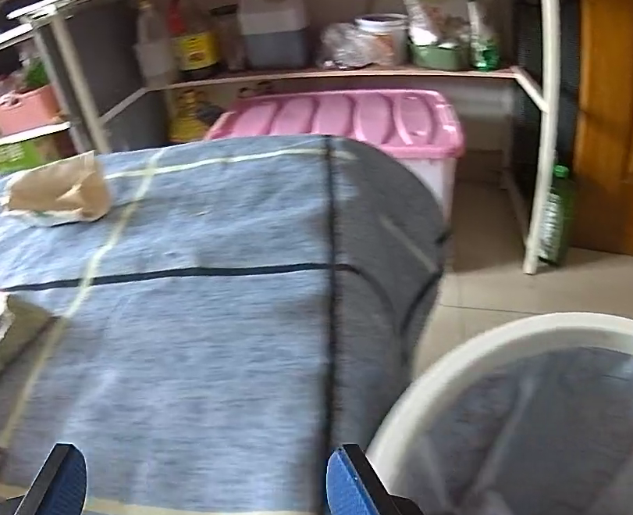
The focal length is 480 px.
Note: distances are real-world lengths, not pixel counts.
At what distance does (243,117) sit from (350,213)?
0.841 meters

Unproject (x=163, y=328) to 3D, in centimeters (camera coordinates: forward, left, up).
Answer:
(24.7, 8.2, -3.8)

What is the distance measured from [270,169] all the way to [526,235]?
0.886m

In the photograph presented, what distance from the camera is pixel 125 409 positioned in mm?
204

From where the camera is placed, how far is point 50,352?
9.46 inches

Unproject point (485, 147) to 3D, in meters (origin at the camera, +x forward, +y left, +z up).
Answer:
(1.318, -0.498, 0.326)

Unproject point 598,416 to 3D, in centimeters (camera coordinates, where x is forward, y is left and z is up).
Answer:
(23.9, -17.3, -8.2)

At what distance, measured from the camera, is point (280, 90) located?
4.172 feet

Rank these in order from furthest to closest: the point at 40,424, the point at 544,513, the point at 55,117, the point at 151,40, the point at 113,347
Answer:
1. the point at 151,40
2. the point at 55,117
3. the point at 544,513
4. the point at 113,347
5. the point at 40,424

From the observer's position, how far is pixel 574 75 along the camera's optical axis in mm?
947

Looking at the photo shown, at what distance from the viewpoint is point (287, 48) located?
3.746 ft

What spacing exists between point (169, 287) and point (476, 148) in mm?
1233

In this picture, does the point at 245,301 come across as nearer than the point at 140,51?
Yes

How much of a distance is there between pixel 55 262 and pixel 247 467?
9.29 inches

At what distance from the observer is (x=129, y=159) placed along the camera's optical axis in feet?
1.460

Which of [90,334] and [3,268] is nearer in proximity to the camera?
[90,334]

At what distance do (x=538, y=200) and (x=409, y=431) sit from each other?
0.936 m

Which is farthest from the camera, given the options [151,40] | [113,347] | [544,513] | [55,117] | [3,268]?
[151,40]

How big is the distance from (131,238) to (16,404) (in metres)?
0.154

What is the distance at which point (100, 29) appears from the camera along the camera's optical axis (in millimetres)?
1050

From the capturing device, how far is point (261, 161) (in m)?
0.401

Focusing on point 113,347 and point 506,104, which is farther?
point 506,104

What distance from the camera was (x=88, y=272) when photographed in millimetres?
301
